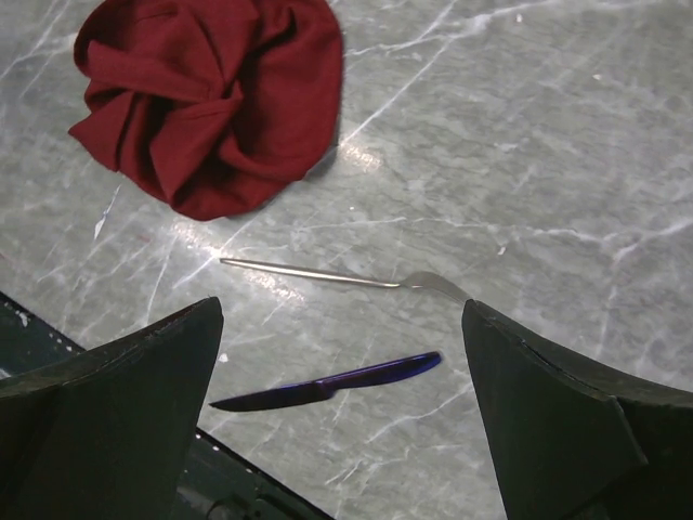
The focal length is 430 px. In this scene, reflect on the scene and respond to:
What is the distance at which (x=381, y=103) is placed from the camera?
1.177 ft

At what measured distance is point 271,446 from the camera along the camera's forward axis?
15.27 inches

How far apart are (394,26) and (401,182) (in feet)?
0.429

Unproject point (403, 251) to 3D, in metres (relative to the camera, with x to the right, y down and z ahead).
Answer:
(0.041, -0.005, 0.360)

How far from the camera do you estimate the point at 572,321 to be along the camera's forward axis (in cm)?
33.8

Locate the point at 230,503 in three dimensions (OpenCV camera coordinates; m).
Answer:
(-0.116, 0.229, 0.393)

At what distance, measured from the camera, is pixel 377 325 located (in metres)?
0.366

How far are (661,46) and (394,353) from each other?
1.038 ft

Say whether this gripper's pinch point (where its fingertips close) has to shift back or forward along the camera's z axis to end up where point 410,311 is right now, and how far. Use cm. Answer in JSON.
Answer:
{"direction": "forward", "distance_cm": 21.1}

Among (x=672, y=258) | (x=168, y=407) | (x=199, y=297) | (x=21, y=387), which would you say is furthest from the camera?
(x=199, y=297)

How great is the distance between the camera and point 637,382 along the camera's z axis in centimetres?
7.9

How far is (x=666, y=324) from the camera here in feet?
1.069

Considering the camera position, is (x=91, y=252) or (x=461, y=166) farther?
(x=91, y=252)

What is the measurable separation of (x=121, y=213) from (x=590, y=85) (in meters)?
0.426

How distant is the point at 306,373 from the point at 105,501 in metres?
0.300

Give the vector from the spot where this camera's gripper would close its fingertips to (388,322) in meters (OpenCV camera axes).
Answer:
(0.034, 0.037, 0.215)

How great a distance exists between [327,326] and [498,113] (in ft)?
0.748

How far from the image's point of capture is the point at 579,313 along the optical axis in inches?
13.26

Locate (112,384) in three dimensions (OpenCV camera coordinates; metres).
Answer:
(-0.049, 0.025, 0.085)

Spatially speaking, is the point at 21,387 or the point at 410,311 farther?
the point at 410,311

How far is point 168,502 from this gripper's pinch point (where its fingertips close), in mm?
74

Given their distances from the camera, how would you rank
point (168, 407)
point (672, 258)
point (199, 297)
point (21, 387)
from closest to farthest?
point (21, 387) < point (168, 407) < point (672, 258) < point (199, 297)

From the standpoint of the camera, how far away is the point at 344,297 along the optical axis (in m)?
0.370

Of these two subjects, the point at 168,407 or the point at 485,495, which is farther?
the point at 485,495

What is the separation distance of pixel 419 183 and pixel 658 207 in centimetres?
18.4

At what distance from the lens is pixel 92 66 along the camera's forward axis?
34.3 centimetres

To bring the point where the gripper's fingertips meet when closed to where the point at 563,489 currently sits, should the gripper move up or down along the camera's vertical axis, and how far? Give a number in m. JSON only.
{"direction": "down", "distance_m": 0.024}
